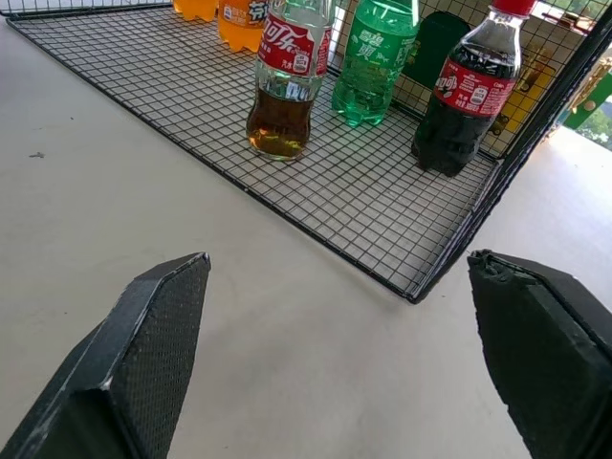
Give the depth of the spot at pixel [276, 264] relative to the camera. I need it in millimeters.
roughly 246 mm
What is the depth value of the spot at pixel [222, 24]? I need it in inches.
roughly 16.4 in
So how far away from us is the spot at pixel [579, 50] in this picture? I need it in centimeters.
roughly 18.6 cm
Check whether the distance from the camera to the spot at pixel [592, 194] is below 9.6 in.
nope
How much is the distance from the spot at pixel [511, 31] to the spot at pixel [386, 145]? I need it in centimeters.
roughly 14.7 cm
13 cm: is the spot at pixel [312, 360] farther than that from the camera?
yep
